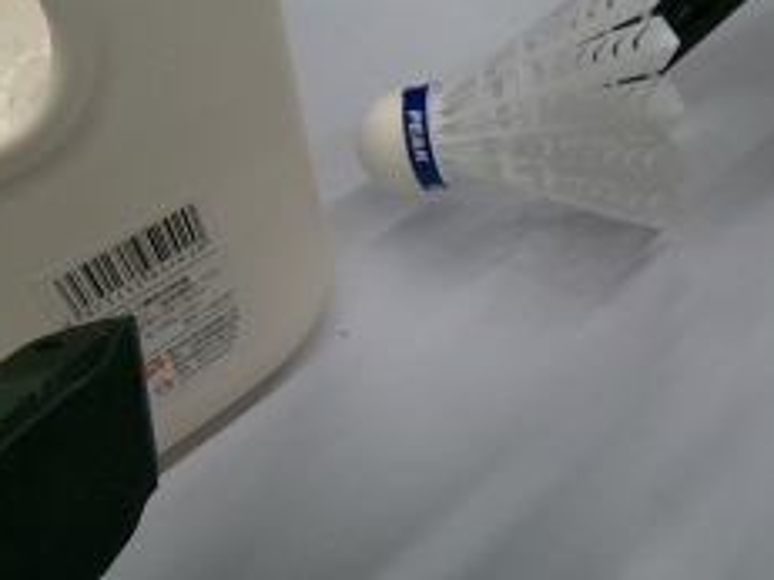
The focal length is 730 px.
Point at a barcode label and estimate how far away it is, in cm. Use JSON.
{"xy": [132, 263], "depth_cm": 11.4}
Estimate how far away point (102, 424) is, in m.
0.08
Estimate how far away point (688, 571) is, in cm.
13.8
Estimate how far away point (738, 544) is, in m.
0.14
